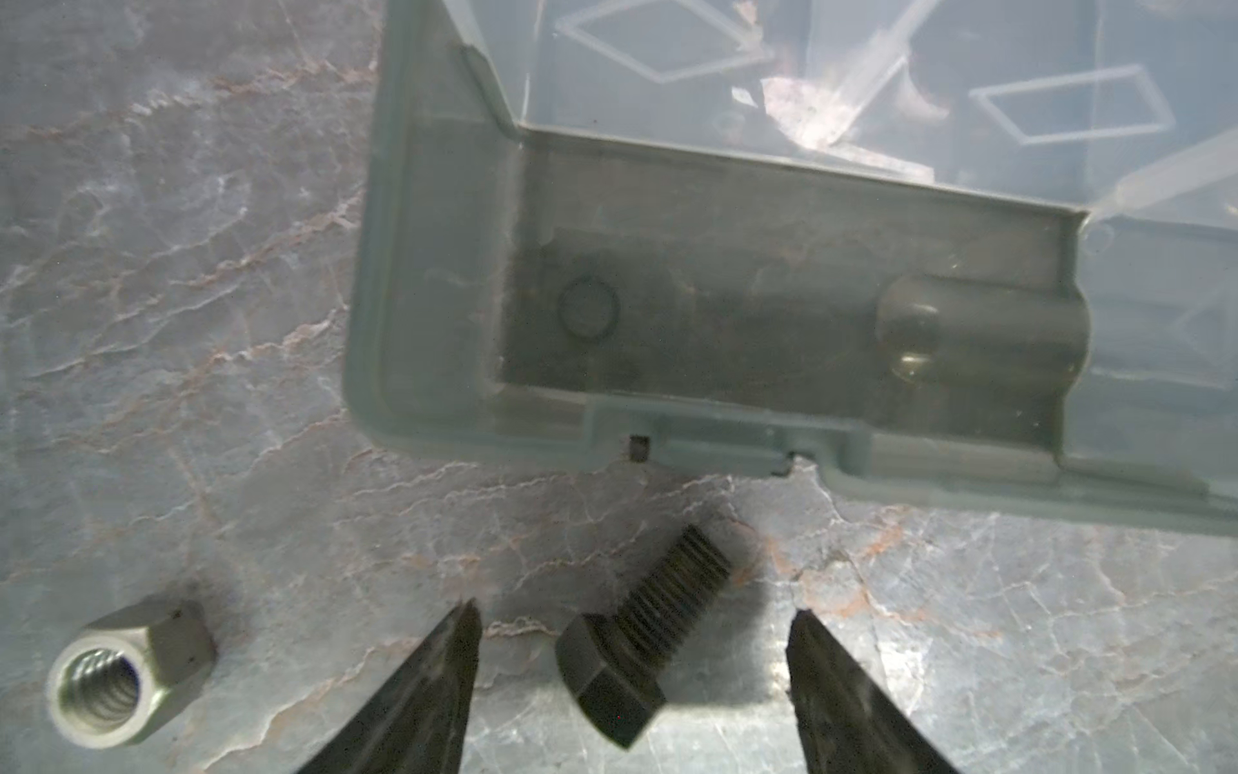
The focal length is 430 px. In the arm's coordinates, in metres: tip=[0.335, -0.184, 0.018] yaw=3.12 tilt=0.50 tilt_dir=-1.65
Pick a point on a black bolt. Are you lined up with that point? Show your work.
Black bolt: at (612, 654)
Spot straight below the gripper: (629, 632)
Gap right in the picture ≈ -0.004 m
Gap up in the picture ≈ -0.001 m
Picture right, in the arm's axes = (cos(yaw), sin(yaw)) = (cos(3.12), sin(3.12)) = (-1.000, 0.022)
Picture up, in the arm's axes = (-sin(yaw), cos(yaw)) = (-0.022, -1.000)
Move = gap right × picture right + gap up × picture up = -0.004 × (-1.000, 0.022) + (-0.001) × (-0.022, -1.000) = (0.004, 0.001) m
Goal = tip + move = (0.335, -0.184) + (0.004, 0.001) = (0.339, -0.183) m
Length of the move = √(0.004² + 0.001²) = 0.004 m
Lined up (within 0.02 m)? 0.004 < 0.02, so yes
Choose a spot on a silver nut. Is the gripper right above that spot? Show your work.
Silver nut: at (131, 673)
Spot straight below the gripper: (629, 632)
Gap right in the picture ≈ -0.113 m
Gap up in the picture ≈ -0.010 m
Picture right, in the arm's axes = (cos(yaw), sin(yaw)) = (cos(3.12), sin(3.12)) = (-1.000, 0.022)
Picture up, in the arm's axes = (-sin(yaw), cos(yaw)) = (-0.022, -1.000)
Move = gap right × picture right + gap up × picture up = -0.113 × (-1.000, 0.022) + (-0.010) × (-0.022, -1.000) = (0.113, 0.008) m
Goal = tip + move = (0.335, -0.184) + (0.113, 0.008) = (0.448, -0.176) m
Length of the move = √(0.113² + 0.008²) = 0.113 m
Lined up (within 0.02 m)? 0.113 ≥ 0.02, so no
